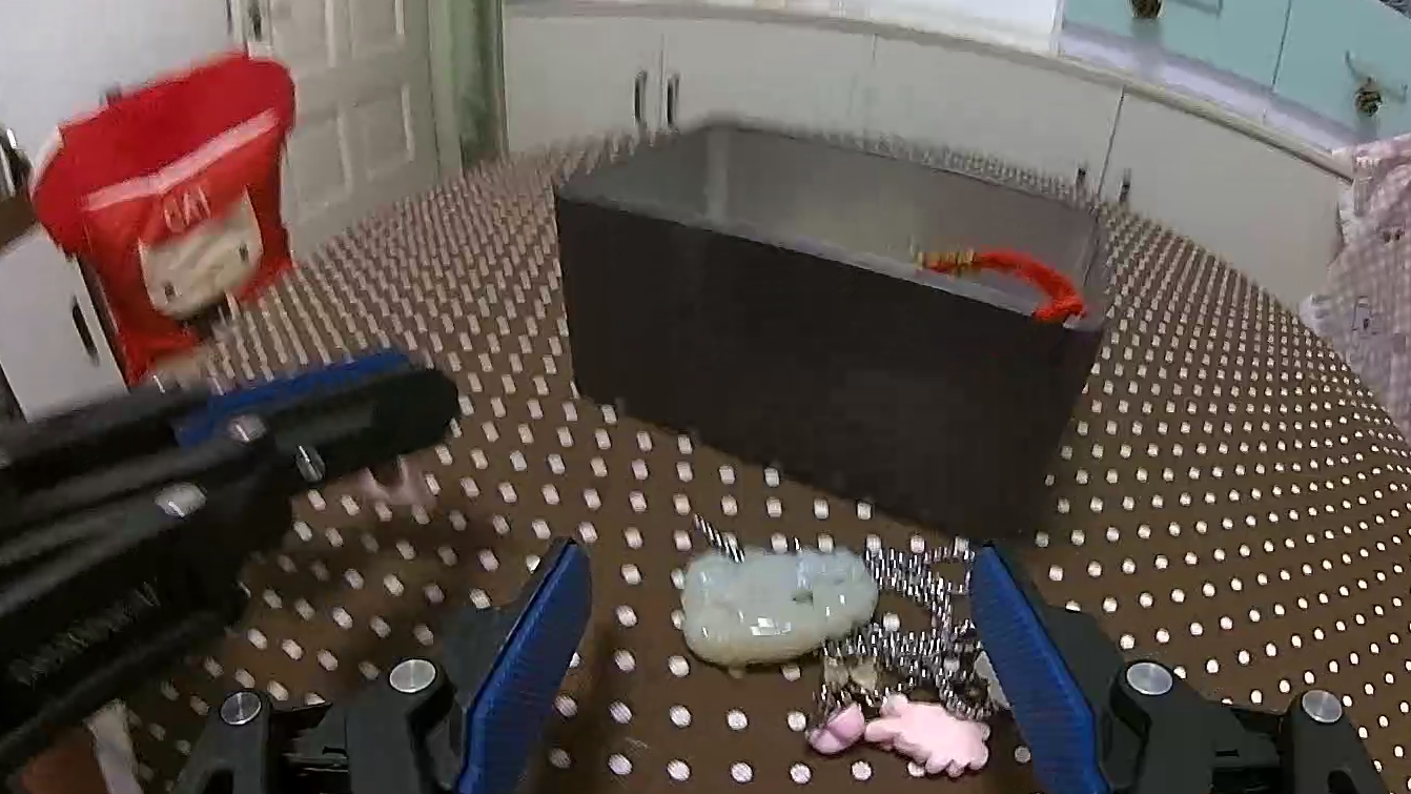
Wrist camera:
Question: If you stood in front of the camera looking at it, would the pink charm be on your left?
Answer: yes

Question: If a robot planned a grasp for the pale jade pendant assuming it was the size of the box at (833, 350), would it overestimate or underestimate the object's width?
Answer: overestimate

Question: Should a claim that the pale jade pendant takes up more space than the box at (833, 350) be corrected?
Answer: yes

